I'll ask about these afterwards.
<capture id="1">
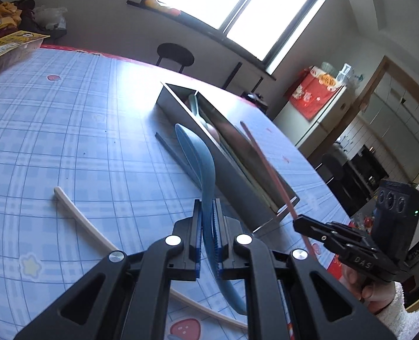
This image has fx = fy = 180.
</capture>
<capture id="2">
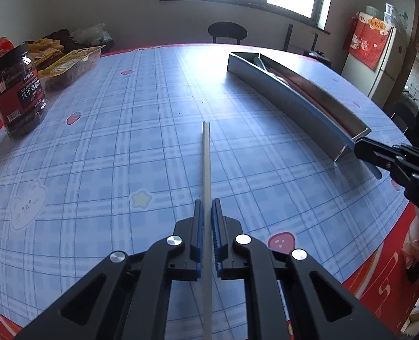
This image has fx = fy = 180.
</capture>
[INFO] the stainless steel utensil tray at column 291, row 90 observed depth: 0.210m
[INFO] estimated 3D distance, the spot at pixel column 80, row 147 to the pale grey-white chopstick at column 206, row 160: 0.144m
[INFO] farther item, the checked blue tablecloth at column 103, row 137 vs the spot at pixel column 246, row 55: The spot at pixel column 246, row 55
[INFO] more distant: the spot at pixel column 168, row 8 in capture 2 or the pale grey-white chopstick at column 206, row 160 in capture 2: The spot at pixel column 168, row 8 in capture 2
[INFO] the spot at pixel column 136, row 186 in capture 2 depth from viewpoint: 0.146m
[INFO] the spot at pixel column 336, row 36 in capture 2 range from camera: 1.123m
